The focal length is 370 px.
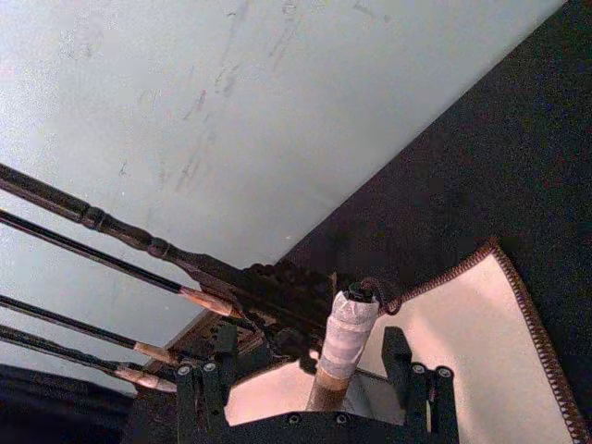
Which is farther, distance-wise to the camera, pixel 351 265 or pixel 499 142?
pixel 351 265

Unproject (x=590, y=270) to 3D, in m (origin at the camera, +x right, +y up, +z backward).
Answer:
(0.136, -0.022, -0.165)

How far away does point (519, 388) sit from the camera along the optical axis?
16.6 centimetres

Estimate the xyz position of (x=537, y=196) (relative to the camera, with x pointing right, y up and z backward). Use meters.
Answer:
(0.138, 0.015, -0.204)

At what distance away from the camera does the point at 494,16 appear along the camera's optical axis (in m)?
0.264

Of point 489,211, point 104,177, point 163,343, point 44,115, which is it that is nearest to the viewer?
point 489,211

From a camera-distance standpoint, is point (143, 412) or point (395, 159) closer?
point (395, 159)

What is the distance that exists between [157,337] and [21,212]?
355mm

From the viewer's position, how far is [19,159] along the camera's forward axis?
0.402m

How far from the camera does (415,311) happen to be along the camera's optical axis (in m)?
0.241

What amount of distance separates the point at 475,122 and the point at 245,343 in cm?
25.7

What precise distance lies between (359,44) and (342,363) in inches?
9.67

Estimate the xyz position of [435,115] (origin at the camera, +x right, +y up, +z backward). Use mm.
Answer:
(126, 96, -323)

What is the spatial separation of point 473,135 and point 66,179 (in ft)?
1.399

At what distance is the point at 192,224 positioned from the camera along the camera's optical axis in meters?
0.459

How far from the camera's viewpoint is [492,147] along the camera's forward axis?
24.9cm

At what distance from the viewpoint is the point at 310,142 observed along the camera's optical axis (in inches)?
14.02

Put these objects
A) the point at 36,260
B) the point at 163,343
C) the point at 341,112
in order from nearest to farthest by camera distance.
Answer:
the point at 341,112 → the point at 36,260 → the point at 163,343

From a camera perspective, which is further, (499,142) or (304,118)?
(304,118)

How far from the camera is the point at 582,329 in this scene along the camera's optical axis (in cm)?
15.8

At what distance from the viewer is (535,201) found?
204 millimetres

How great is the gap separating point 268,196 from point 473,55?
0.778ft

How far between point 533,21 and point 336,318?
28.0 centimetres
